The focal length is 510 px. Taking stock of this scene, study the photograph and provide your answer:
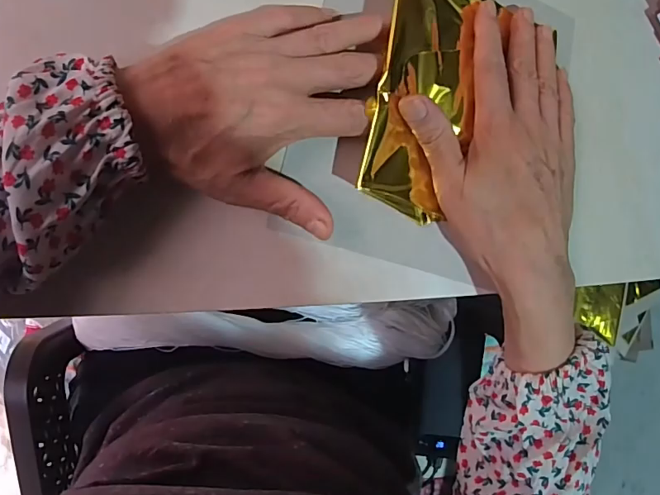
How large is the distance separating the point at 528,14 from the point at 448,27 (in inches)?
2.49

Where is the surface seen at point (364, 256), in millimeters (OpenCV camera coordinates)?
(19, 5, 289)

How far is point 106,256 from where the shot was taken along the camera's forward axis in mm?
269

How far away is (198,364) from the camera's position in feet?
1.502

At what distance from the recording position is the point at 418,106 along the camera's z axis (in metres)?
0.253

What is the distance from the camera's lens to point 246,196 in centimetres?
25.6

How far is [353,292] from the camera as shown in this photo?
29.1 centimetres

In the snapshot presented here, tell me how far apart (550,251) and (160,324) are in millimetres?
354

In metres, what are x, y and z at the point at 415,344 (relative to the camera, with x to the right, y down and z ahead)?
(0.081, 0.088, 0.461)

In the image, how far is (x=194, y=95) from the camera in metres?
0.229

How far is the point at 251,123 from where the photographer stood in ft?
0.785

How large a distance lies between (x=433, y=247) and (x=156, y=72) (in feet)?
0.590

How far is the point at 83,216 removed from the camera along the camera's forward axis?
22.1cm

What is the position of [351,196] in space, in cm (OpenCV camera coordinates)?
(1.2, -2.9, 28.5)

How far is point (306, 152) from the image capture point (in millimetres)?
280
